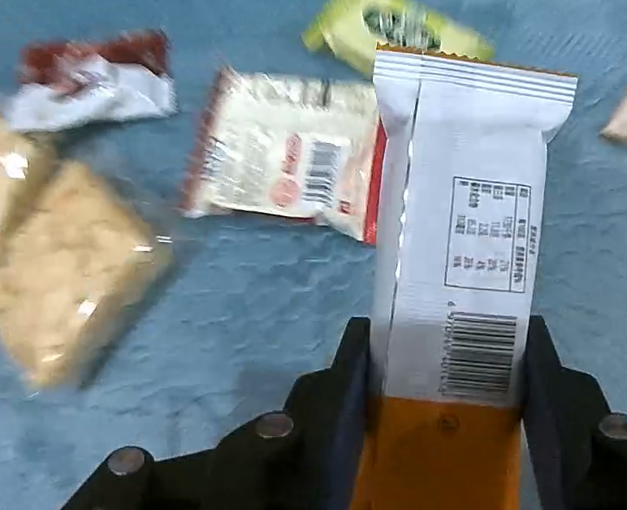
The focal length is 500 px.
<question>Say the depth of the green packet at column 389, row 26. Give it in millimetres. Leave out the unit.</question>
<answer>196</answer>
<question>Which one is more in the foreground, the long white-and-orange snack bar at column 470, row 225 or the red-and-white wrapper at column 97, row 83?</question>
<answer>long white-and-orange snack bar</answer>
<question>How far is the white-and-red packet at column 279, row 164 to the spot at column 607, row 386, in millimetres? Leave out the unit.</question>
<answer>158</answer>
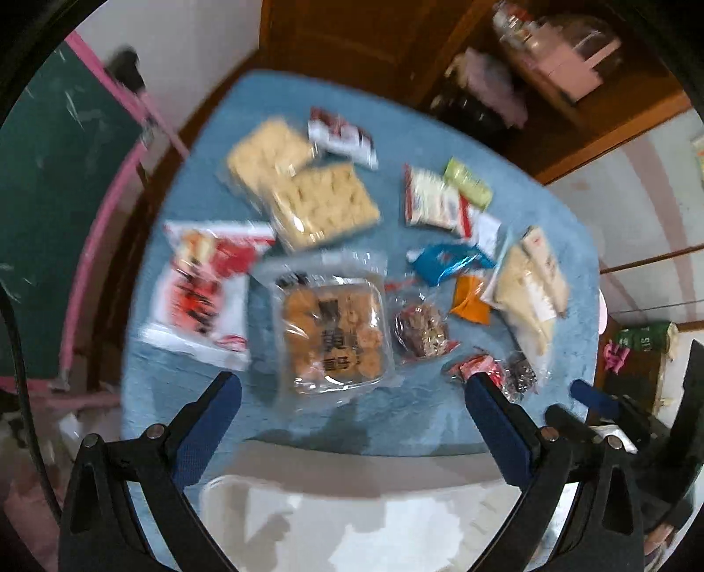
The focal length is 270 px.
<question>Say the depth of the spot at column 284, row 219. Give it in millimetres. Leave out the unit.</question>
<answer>197</answer>
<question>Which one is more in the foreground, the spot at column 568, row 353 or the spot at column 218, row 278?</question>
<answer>spot at column 218, row 278</answer>
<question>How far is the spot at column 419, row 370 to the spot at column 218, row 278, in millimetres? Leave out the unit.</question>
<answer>187</answer>
